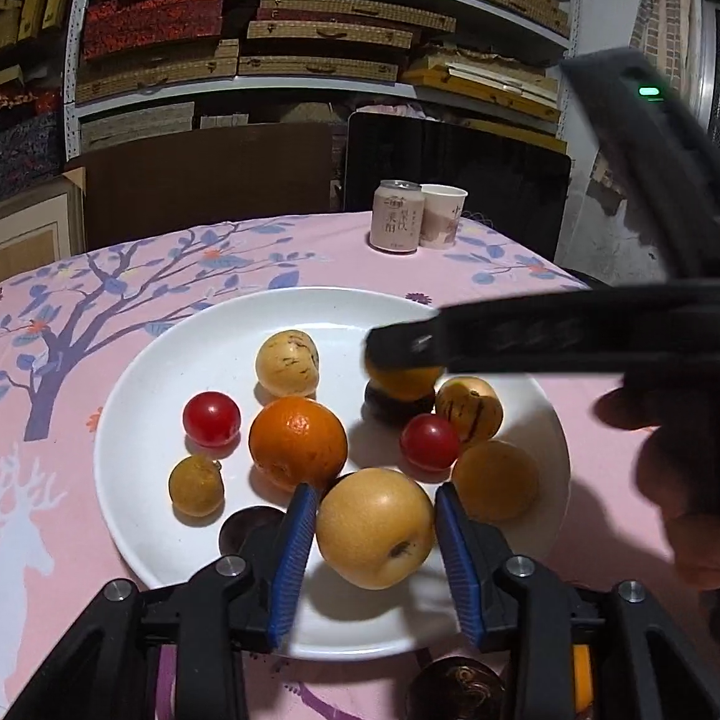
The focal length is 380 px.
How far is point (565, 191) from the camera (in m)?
1.36
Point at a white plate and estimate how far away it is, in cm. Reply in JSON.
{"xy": [149, 388], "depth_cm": 20.1}
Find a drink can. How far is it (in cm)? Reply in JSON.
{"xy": [396, 214], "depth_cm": 43.3}
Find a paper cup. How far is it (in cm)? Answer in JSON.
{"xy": [442, 214], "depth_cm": 46.1}
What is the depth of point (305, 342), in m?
0.22
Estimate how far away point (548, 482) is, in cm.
17.8
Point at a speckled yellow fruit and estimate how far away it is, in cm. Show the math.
Position in the image: (287, 363)
Edges: (254, 365), (318, 362)
Apparent size = sqrt((318 - 254)^2 + (365 - 362)^2) = 64 px
True size ≈ 3.8 cm
Distance = focal length * true size / apparent size = 380 * 3.8 / 64 = 22.6 cm
